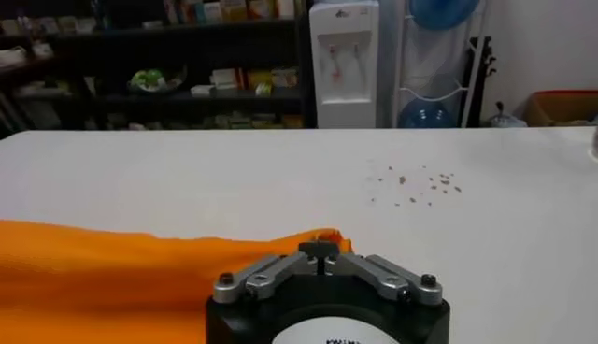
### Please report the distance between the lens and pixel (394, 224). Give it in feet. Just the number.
1.2

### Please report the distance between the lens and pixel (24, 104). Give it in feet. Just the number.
7.5

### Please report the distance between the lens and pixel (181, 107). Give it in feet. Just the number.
6.7

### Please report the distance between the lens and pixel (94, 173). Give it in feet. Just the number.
1.7

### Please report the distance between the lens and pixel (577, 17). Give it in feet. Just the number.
4.7

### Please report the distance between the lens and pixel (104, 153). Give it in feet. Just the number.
1.9

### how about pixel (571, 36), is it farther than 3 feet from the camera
Yes.

